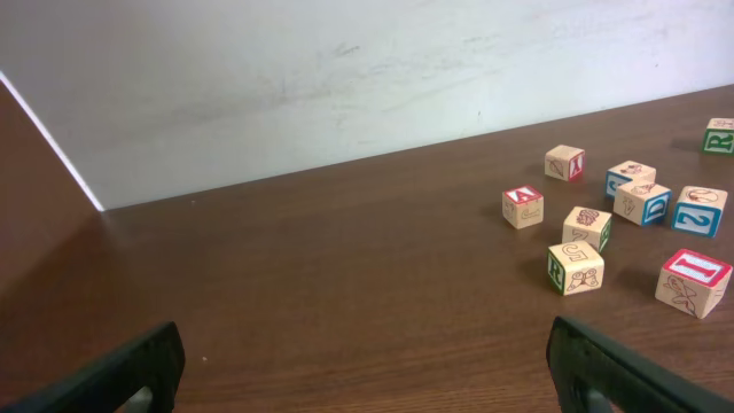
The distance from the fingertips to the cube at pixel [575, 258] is 256 millimetres.
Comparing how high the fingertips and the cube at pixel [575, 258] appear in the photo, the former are lower.
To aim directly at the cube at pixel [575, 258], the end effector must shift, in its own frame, down.
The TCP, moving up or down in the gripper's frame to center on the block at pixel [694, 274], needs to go 82 millimetres down.
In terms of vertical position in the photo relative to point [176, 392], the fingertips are further up.
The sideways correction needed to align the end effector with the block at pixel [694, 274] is 227 millimetres to the right.
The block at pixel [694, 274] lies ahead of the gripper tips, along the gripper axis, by 139 millimetres.
